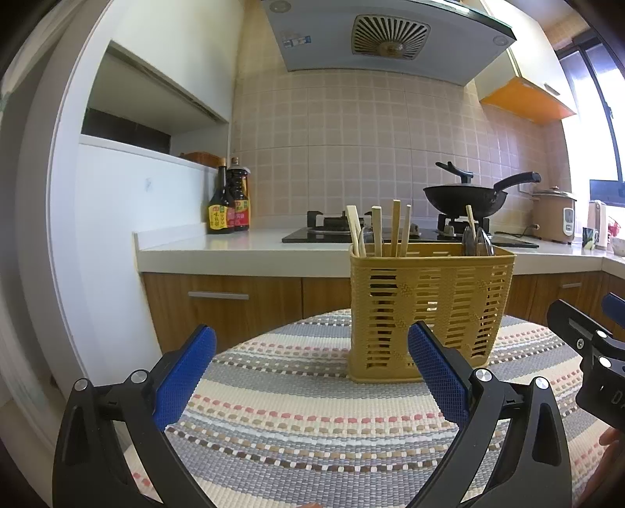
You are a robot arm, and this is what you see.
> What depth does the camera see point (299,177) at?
0.976 metres
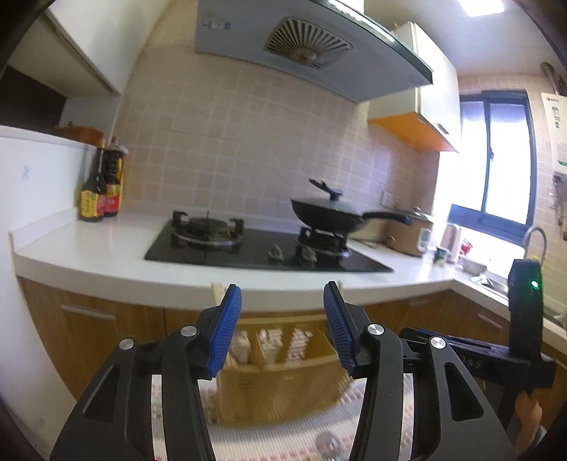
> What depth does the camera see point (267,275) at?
0.458 metres
